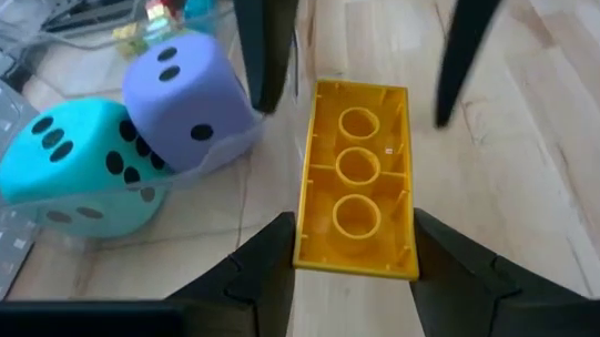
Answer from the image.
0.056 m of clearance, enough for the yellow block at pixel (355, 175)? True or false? True.
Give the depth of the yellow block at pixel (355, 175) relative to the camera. That's 0.111 m.
